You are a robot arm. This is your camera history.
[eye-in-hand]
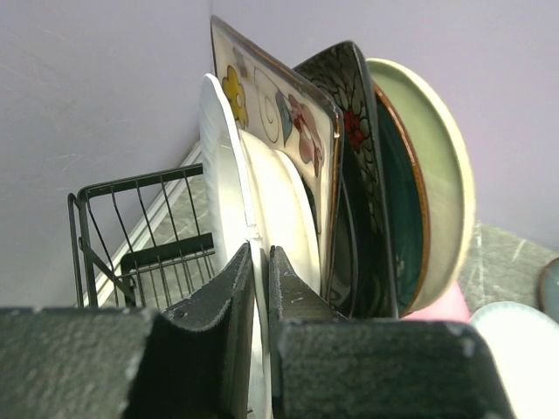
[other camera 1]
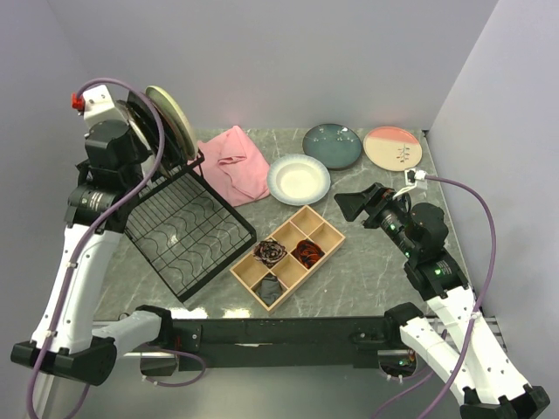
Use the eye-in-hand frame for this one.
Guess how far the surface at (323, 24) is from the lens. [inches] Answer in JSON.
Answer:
{"answer_in": 19.7}
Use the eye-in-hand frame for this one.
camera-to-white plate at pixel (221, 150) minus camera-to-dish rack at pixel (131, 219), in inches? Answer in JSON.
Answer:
{"answer_in": -13.4}
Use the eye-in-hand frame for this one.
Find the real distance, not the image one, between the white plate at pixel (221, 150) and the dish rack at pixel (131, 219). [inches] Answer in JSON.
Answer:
{"answer_in": 15.8}
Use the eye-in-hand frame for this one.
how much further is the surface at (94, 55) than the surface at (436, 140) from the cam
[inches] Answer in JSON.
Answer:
{"answer_in": 6.4}
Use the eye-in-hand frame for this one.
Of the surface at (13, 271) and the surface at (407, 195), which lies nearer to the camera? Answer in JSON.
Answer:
{"answer": "surface at (407, 195)"}
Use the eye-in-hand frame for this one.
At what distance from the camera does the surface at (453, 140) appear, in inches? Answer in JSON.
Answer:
{"answer_in": 7.9}
